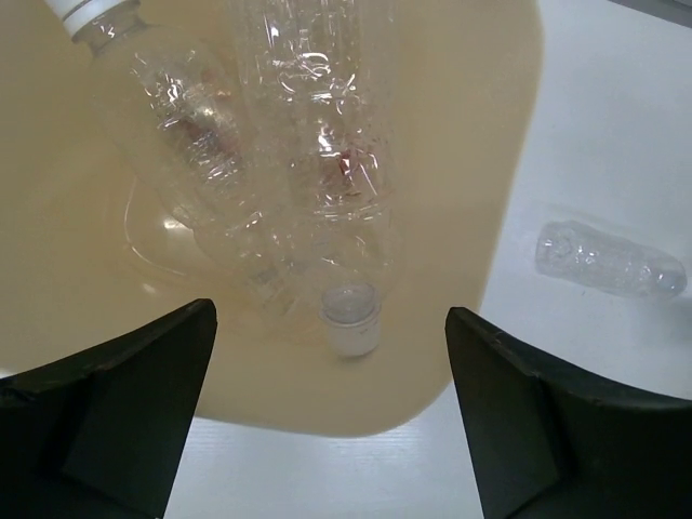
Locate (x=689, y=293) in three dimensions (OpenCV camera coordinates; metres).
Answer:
(0.465, 0.041, 0.570)

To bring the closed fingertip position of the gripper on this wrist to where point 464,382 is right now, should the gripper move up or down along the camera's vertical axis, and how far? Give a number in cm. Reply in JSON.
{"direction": "down", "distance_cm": 1.9}

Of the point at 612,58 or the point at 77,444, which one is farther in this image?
the point at 612,58

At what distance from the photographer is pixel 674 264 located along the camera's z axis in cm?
54.7

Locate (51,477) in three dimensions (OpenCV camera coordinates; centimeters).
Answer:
(-4.8, 3.5, 6.9)

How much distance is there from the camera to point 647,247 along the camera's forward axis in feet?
1.762

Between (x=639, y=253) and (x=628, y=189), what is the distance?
8.2 cm

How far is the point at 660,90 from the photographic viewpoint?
53.4cm

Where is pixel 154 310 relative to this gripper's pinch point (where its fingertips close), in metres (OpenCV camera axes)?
(-0.159, 0.024, 0.215)

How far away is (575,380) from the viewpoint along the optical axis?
0.262ft

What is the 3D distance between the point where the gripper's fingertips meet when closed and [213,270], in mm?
263

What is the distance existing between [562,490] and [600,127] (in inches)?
21.90

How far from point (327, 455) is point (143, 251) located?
0.875 ft

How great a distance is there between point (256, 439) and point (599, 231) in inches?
18.14

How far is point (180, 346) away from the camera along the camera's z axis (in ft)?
0.391

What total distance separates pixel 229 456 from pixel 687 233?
62.8 cm

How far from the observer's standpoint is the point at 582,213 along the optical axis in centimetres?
50.8

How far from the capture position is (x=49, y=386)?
7.2 centimetres

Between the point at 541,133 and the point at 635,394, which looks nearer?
the point at 635,394

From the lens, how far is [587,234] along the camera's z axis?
510mm

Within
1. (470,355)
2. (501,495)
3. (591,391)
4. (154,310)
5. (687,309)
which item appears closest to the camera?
(591,391)

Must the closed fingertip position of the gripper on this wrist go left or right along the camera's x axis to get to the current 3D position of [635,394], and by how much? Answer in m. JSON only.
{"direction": "right", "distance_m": 0.057}

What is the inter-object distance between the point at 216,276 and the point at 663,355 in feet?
1.896

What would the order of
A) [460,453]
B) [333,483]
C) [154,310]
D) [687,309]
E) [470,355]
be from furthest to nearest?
[687,309] > [460,453] > [333,483] > [154,310] > [470,355]

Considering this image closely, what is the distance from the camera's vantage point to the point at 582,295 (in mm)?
514

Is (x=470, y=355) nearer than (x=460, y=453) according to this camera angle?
Yes

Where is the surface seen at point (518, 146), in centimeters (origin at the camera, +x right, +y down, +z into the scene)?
(19.5, -13.2, 47.7)
